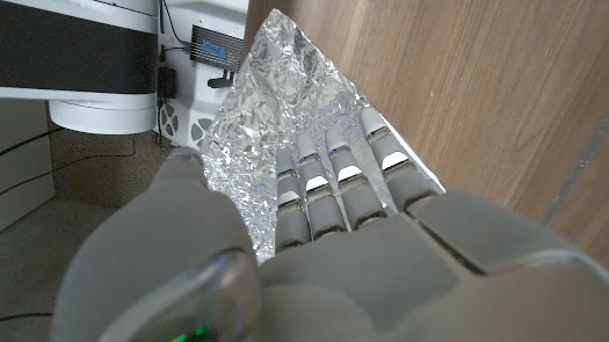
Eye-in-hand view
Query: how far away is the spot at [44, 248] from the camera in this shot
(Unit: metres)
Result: Around 0.990 m
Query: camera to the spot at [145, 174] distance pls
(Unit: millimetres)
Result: Around 1223 mm
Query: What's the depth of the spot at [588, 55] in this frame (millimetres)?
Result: Around 303 mm
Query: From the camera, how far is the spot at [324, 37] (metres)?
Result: Around 0.274 m
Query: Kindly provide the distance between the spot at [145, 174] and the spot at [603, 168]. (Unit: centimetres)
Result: Around 145.2 cm
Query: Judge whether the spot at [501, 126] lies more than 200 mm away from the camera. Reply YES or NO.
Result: YES
